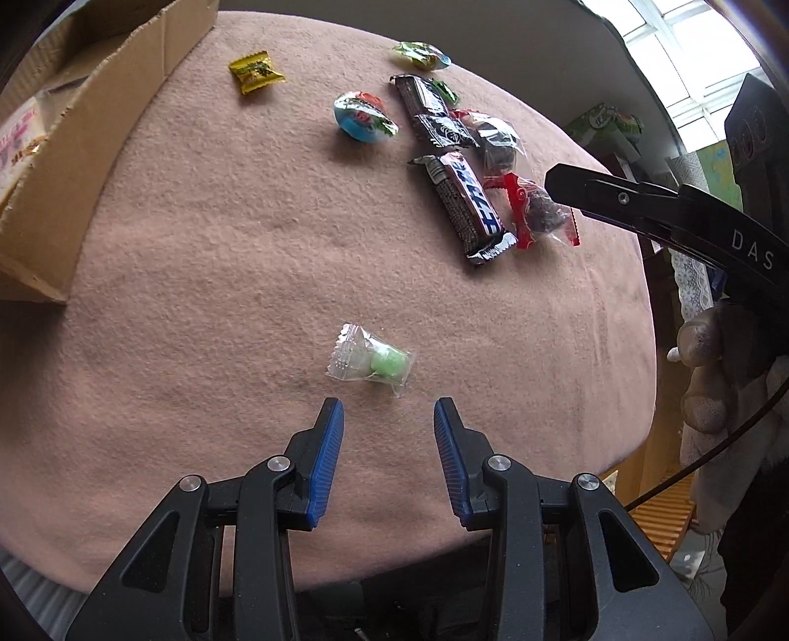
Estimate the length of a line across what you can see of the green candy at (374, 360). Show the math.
Physical span ~ 3.9 cm
Opposite edges: (334, 347), (410, 373)
Apparent span = sqrt((410 - 334)**2 + (373 - 347)**2) = 80 px
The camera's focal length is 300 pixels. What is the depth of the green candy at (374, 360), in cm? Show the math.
Depth = focal length * physical span / apparent span = 300 * 3.9 / 80 = 14.6 cm
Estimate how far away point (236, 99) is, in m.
0.13
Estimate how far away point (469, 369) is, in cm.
16.3
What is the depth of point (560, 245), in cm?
22.7
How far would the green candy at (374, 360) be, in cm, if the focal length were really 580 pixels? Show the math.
Depth = focal length * physical span / apparent span = 580 * 3.9 / 80 = 28.3 cm
